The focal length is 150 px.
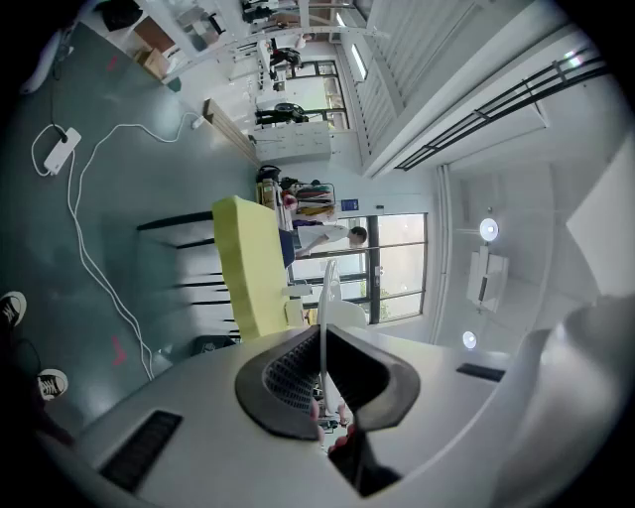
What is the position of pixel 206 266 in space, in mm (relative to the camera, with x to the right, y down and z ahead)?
(-1048, 127, 1203)

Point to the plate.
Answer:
(324, 299)

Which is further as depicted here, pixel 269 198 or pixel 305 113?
pixel 305 113

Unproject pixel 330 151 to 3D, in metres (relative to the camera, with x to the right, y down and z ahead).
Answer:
(0.269, -2.424, 3.174)

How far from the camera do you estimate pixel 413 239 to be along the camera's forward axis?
4.25 m

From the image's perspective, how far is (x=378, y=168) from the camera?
3.09 metres

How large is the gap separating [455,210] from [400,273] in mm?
2497

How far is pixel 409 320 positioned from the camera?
4.46 m

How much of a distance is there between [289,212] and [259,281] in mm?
2501

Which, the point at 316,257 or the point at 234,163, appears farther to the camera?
the point at 316,257

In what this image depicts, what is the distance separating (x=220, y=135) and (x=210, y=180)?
77.6 cm

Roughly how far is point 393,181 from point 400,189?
30.0cm

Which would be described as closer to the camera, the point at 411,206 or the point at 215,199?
the point at 215,199

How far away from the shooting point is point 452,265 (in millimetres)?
3597

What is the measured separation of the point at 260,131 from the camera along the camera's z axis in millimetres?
2981

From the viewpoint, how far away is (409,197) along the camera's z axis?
3797 mm

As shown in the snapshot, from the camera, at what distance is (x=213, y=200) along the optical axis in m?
1.38

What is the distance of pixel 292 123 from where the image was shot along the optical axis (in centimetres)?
303.4
